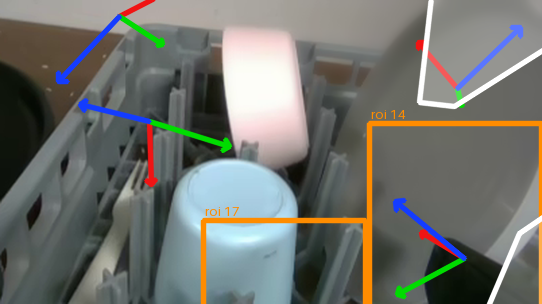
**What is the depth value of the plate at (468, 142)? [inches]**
It's 9.3 inches away.

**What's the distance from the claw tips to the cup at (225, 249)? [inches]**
3.7 inches from the fingertips.

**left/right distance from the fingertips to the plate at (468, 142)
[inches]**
5.5 inches right, more or less.

